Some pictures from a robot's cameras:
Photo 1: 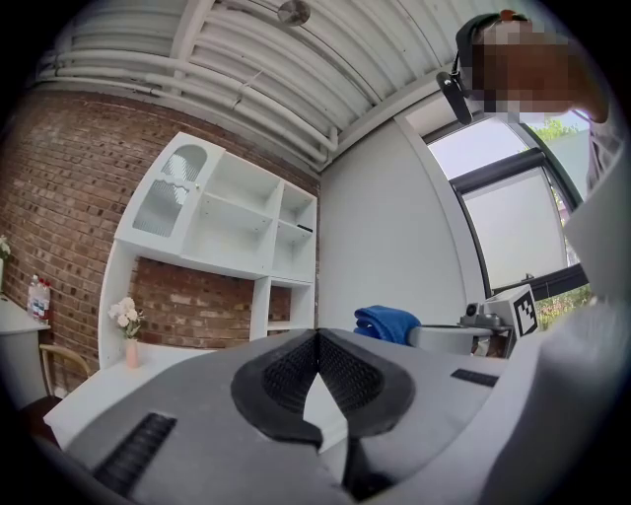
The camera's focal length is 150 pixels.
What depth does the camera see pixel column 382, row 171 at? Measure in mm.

Maybe 1120 millimeters.

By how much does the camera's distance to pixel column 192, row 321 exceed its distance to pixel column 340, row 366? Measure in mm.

Looks like 578 millimeters.

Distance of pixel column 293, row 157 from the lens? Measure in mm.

The camera is 1500 millimeters from pixel column 293, row 157.

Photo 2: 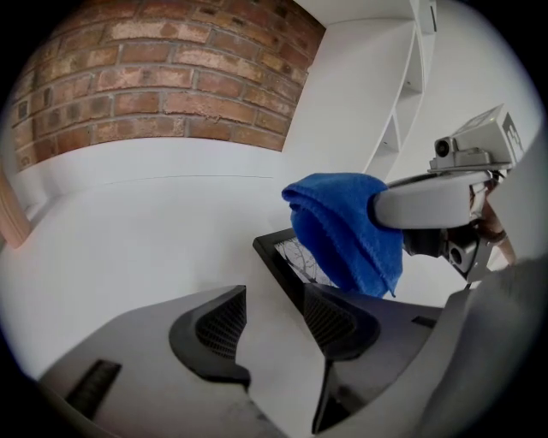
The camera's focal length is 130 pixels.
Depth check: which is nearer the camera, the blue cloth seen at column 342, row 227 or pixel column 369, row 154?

The blue cloth seen at column 342, row 227 is nearer.

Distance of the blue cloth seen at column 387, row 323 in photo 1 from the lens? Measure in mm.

The blue cloth seen at column 387, row 323 in photo 1 sits about 148 millimeters away.

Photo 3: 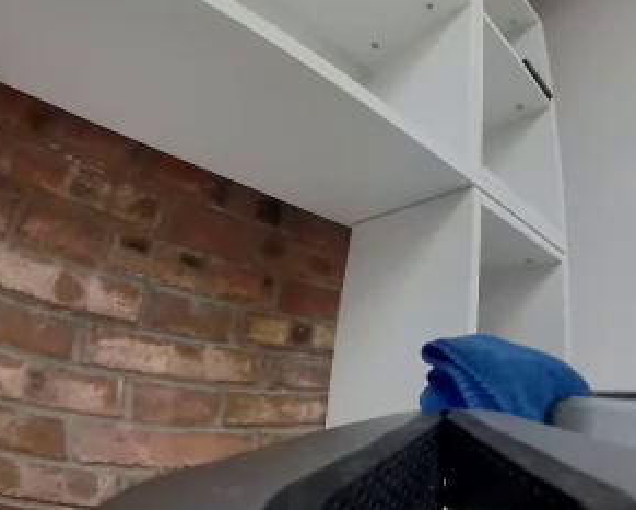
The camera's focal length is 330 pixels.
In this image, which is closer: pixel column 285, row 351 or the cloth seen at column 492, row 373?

The cloth seen at column 492, row 373 is nearer the lens.

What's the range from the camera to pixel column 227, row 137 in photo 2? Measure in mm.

About 314 millimeters.

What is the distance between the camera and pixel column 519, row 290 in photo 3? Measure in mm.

Its depth is about 499 millimeters.

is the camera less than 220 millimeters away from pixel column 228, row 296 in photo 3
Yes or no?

no

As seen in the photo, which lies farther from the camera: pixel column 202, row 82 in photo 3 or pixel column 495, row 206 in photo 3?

Pixel column 495, row 206 in photo 3, by depth.

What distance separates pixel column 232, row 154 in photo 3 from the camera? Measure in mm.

Maybe 378 millimeters.

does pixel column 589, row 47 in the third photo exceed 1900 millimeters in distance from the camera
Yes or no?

no

